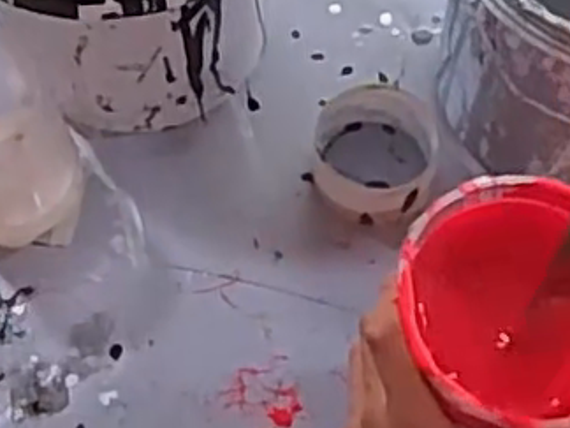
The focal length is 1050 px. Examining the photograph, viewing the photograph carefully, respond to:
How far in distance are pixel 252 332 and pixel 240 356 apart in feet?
0.058

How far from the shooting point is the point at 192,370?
2.177ft

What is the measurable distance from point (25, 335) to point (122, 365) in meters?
0.065

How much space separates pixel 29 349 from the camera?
0.665 m

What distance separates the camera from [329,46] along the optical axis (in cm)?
76.1

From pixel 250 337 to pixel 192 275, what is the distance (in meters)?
0.056

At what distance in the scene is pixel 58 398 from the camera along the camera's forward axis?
2.145 feet

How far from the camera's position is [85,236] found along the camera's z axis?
69.8 centimetres

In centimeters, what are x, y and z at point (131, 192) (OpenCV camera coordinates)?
(-10.5, -1.4, 70.9)

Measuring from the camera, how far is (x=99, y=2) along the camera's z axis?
1.860 feet

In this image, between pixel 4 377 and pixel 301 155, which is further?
pixel 301 155

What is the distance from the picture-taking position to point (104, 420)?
64.9cm

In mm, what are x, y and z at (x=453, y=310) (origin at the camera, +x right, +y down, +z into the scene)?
(76, 43, 488)

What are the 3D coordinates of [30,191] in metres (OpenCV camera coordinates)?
(-0.151, -0.014, 0.619)

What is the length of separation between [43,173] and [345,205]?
0.198m

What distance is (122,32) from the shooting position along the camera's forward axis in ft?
1.992

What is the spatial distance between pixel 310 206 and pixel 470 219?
0.227 meters

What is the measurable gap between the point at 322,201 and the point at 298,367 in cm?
11.3

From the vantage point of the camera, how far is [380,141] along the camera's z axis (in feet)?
2.386

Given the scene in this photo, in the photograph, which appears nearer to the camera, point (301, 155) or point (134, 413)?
point (134, 413)
